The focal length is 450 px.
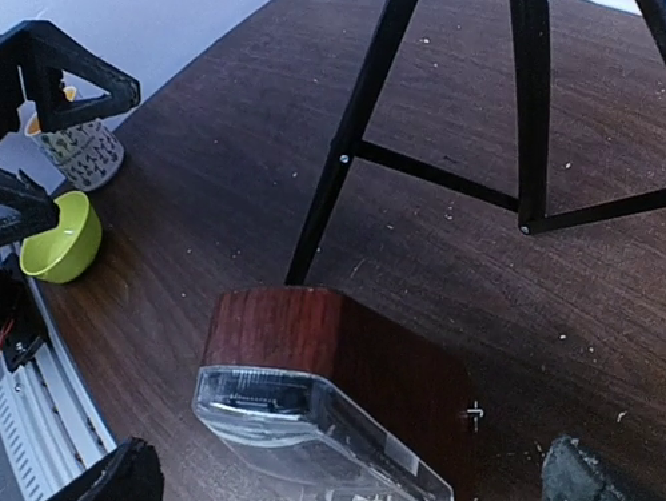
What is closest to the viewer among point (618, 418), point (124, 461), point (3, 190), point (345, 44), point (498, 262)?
point (124, 461)

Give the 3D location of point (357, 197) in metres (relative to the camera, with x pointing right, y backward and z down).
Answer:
(0.021, -0.394, -0.047)

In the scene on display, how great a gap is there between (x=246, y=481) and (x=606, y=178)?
360 mm

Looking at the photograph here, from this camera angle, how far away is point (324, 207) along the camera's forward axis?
0.259m

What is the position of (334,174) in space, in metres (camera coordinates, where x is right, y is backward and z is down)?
(0.001, -0.237, -0.040)

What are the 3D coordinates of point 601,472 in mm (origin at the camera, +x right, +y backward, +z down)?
(51, -69, 43)

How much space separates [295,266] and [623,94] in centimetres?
35.1

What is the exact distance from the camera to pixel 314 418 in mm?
101

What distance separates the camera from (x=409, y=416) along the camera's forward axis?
0.477ft

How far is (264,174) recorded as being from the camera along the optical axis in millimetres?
450

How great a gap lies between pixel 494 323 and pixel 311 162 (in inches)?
9.35

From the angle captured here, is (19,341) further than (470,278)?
Yes

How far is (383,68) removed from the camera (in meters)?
0.190

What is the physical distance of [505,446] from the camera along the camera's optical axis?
0.810 feet

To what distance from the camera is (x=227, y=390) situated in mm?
106

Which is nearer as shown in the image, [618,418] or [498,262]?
[618,418]

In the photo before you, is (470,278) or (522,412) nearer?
(522,412)

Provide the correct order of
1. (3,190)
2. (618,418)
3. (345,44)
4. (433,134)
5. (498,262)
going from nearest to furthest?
(3,190), (618,418), (498,262), (433,134), (345,44)

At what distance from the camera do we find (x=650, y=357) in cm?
24.0

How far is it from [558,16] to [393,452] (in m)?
0.536

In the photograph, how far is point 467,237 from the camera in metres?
0.336

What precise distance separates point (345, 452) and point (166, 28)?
0.746m

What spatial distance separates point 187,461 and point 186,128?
408mm
